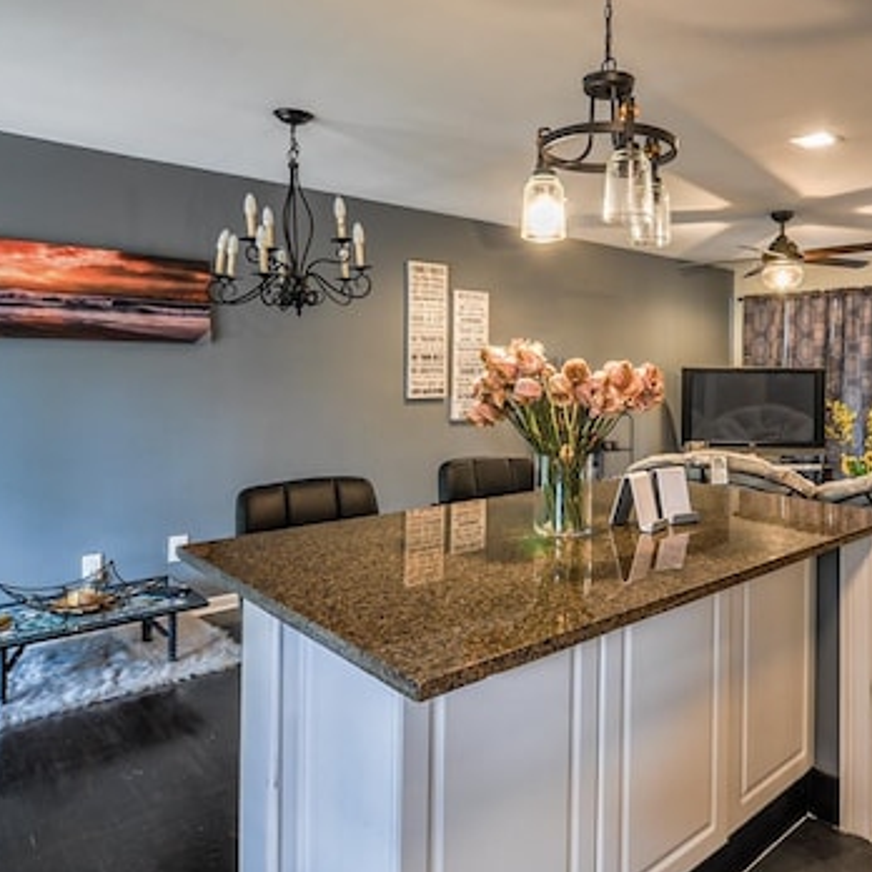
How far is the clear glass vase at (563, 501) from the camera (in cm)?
206.6
